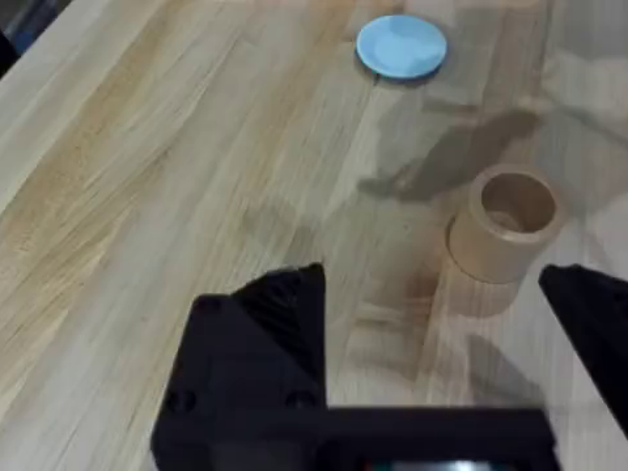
How far into the scene is the point at column 46, row 50, counting from the camera? In centimeters, please.
44.7 centimeters

How far into the scene is the point at column 469, row 247, counting from the camera? In centimeters, please.
30.8 centimeters

How far into the scene is the point at column 412, row 203, counting from the camera? In centimeters, please.
35.4 centimeters

How far into the scene is the point at column 110, row 162, counting from the camera? In centimeters, please.
38.1 centimeters

How far into the scene is the point at column 376, row 234, counting from the camera? In centimeters, please.
34.2 centimeters

How far into the scene is the point at column 220, row 234, counting from the camera? In centimeters, please.
34.6 centimeters

